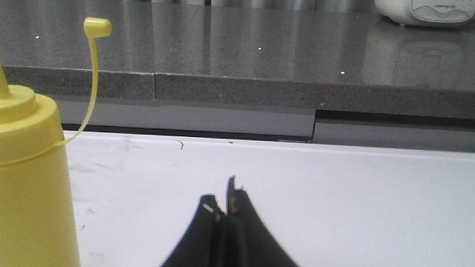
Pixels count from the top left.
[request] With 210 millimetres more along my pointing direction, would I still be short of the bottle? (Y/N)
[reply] N
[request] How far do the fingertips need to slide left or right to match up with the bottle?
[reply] From here, 118 millimetres to the left.
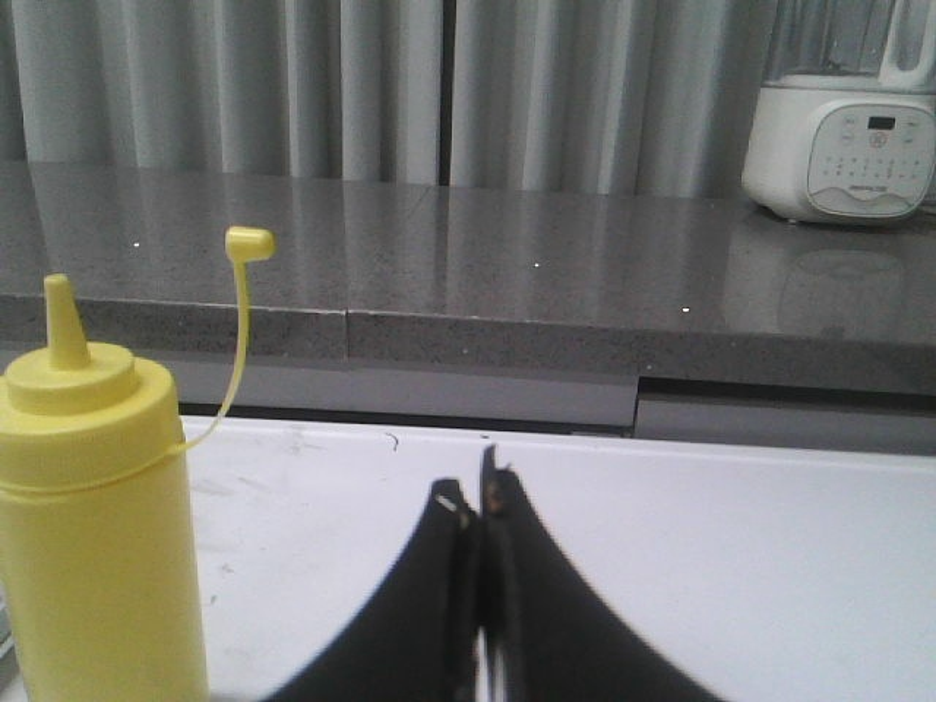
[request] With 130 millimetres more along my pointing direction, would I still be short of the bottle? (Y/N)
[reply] N
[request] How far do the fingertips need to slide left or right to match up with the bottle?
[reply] From here, 120 millimetres to the left.
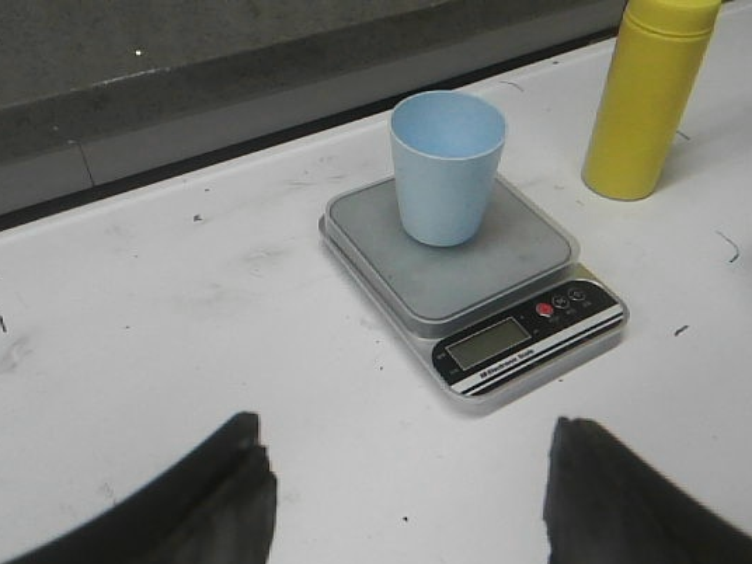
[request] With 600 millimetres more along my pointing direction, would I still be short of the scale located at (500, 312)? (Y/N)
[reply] N
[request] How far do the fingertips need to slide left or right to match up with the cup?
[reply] From here, 25 millimetres to the right.
